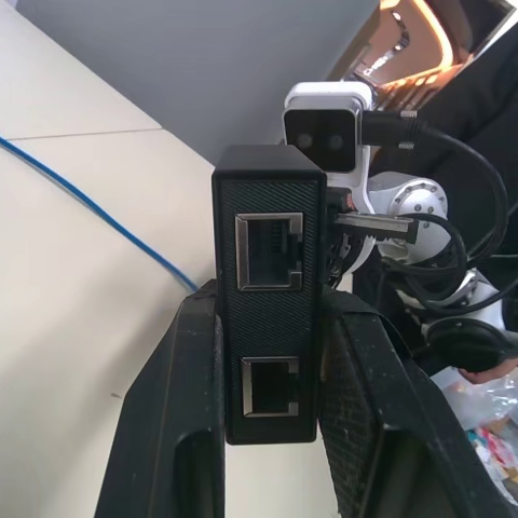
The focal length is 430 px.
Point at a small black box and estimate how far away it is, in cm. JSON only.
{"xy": [271, 292], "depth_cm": 8.1}
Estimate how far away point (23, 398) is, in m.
0.222
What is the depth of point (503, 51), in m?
0.708
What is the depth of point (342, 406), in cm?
7.1
